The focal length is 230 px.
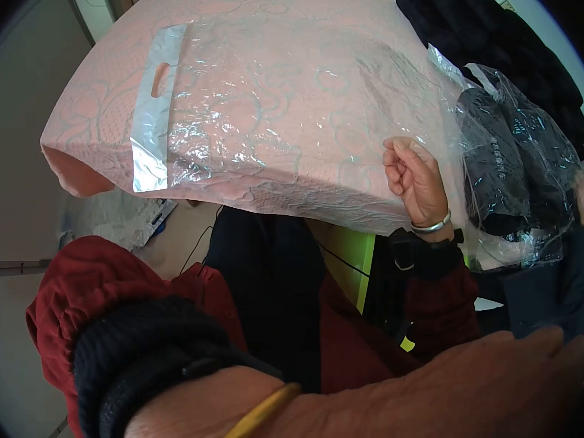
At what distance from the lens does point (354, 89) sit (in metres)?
0.30

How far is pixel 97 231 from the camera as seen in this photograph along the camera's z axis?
28.65 inches

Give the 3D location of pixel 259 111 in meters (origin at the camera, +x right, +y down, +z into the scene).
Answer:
(-0.039, -0.136, 0.256)

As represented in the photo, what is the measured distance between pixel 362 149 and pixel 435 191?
4.47 inches

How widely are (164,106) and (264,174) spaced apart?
15.8 centimetres

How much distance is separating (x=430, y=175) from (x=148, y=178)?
33.2cm

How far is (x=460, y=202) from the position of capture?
0.33 meters

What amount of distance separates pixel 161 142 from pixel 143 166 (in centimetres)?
3.5

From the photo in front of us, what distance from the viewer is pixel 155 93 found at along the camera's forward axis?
0.724 feet

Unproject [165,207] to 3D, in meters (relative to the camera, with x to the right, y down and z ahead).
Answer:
(-0.545, -0.054, 0.861)

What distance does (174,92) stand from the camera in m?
0.23

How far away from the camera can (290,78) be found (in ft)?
0.91

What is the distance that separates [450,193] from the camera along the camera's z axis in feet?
1.08

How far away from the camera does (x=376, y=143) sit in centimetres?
29.5

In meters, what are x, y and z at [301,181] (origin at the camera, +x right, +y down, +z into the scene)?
(0.011, -0.046, 0.274)

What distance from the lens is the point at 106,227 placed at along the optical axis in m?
0.72
